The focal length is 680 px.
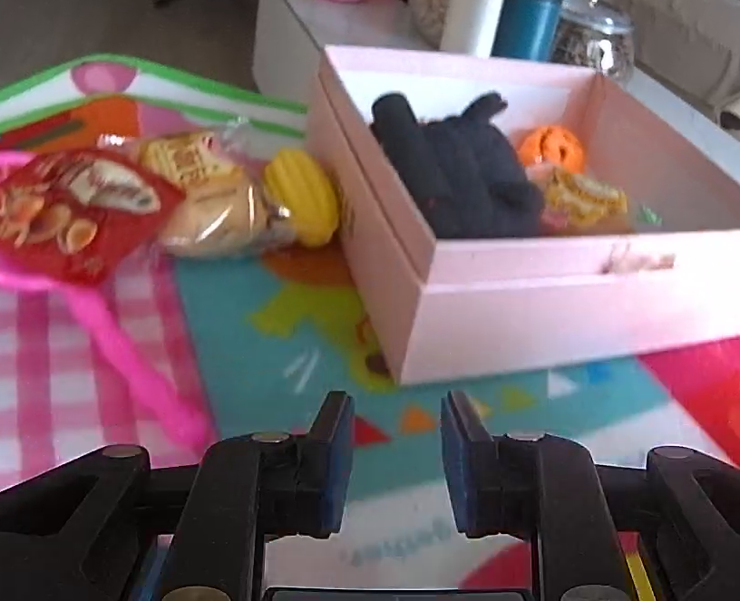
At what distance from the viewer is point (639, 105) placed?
38.8 centimetres

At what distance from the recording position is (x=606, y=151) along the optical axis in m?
0.427

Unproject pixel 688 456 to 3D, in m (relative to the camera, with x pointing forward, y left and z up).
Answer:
(0.090, -0.046, -0.024)

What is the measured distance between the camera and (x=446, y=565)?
0.211 meters

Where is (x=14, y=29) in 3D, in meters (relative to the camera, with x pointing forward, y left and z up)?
(1.870, 1.172, 0.856)

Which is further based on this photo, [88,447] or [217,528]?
[88,447]

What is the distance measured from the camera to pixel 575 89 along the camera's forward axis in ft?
1.407

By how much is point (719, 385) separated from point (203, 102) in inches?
14.21

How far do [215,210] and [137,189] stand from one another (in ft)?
0.117

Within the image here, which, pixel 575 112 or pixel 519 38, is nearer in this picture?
pixel 575 112

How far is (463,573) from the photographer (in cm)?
20.9

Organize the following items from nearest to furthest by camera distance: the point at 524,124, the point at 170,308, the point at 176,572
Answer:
the point at 176,572, the point at 170,308, the point at 524,124

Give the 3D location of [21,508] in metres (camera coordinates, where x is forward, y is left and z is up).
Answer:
(0.078, 0.046, -0.028)

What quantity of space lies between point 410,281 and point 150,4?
2323 mm

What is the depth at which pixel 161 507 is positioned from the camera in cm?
9.1

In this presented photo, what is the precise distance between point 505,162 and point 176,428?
17.1cm

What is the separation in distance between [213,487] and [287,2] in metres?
1.145

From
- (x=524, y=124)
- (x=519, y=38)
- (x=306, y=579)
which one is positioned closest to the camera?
(x=306, y=579)

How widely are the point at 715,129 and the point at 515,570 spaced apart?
0.947 meters

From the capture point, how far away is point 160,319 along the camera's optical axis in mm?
277

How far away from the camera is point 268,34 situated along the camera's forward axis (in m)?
1.251

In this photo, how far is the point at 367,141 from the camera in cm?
28.9

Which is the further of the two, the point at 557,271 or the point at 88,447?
the point at 557,271
